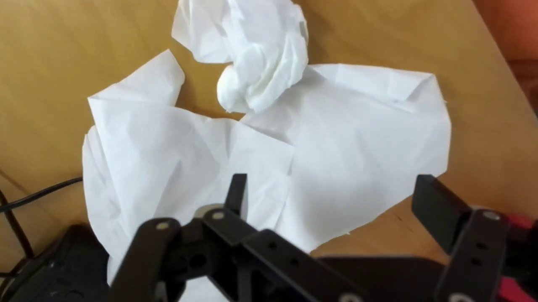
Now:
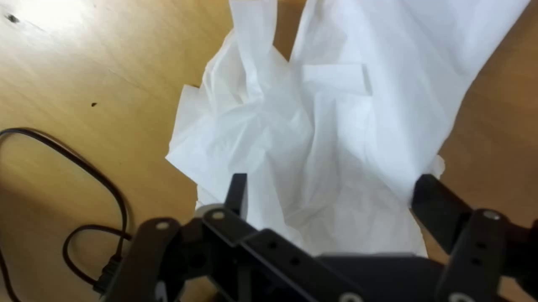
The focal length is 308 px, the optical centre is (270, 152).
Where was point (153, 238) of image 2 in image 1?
on the gripper
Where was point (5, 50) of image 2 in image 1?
out of view
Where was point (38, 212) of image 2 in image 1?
out of view
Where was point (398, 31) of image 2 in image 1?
out of view
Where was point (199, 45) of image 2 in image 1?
out of view
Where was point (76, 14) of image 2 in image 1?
out of view
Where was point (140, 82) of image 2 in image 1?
out of view
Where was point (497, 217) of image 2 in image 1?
on the gripper
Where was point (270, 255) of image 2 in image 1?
on the gripper
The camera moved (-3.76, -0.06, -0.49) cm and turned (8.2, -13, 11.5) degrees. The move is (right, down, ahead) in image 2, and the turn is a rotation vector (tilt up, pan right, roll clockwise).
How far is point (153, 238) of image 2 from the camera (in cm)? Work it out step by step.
Same point in image 1: it moves with the camera, so can't triangulate
Estimated depth: about 10.0 cm
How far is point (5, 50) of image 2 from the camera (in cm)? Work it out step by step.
Same point in image 1: out of view, so can't triangulate
Estimated depth: about 21.8 cm
